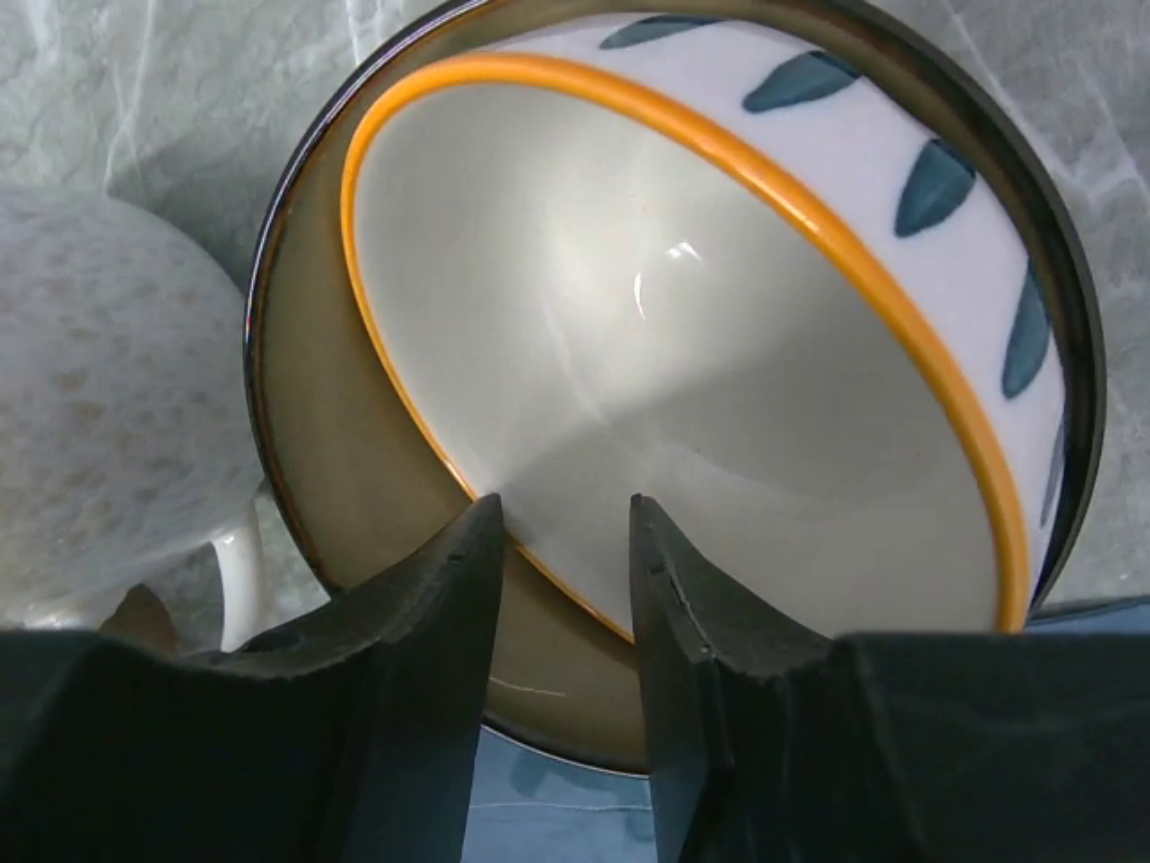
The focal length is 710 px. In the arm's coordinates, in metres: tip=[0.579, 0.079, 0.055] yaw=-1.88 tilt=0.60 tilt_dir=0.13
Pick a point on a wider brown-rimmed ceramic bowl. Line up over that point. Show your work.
Wider brown-rimmed ceramic bowl: at (365, 489)
Going straight down, the gripper lands at: (572, 502)
Offset right in the image ~ -0.038 m
Offset up in the image ~ 0.007 m
Image right, in the arm's axes = (cos(yaw), sin(yaw)) = (cos(-1.88), sin(-1.88)) = (-0.304, -0.953)
Image up, in the arm's axes = (-sin(yaw), cos(yaw)) = (0.953, -0.304)
Move = offset right * image right + offset up * image up = -0.038 * (-0.304, -0.953) + 0.007 * (0.953, -0.304) = (0.018, 0.034) m
Target = tip + move = (0.579, 0.079) + (0.018, 0.034) = (0.597, 0.113) m
Length of the move = sqrt(0.018**2 + 0.034**2) = 0.038 m
Already lined up (within 0.02 m)? 0.038 >= 0.02, so no
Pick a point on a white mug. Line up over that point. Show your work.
White mug: at (130, 466)
Going straight down, the gripper lands at: (572, 502)
Offset right in the image ~ -0.081 m
Offset up in the image ~ 0.013 m
Image right, in the arm's axes = (cos(yaw), sin(yaw)) = (cos(-1.88), sin(-1.88)) = (-0.304, -0.953)
Image up, in the arm's axes = (-sin(yaw), cos(yaw)) = (0.953, -0.304)
Move = offset right * image right + offset up * image up = -0.081 * (-0.304, -0.953) + 0.013 * (0.953, -0.304) = (0.037, 0.073) m
Target = tip + move = (0.579, 0.079) + (0.037, 0.073) = (0.616, 0.152) m
Length of the move = sqrt(0.037**2 + 0.073**2) = 0.082 m
Already lined up (within 0.02 m)? 0.082 >= 0.02, so no
